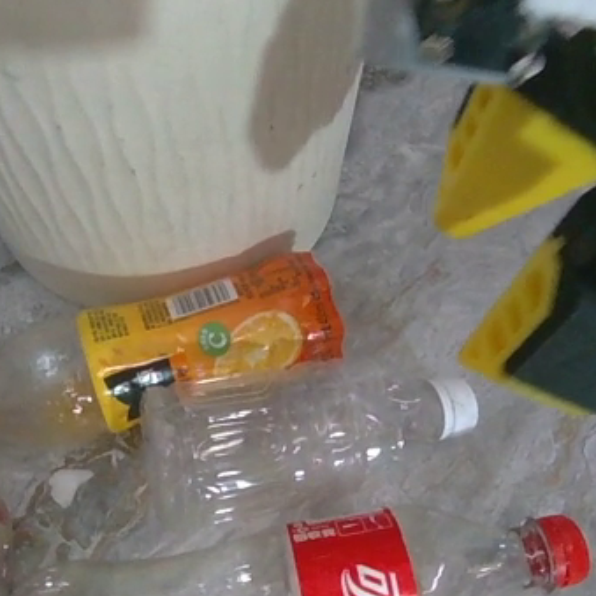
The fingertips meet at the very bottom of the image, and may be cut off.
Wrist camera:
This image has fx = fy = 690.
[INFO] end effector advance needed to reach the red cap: 0.157m
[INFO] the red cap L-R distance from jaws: right: 0.113m
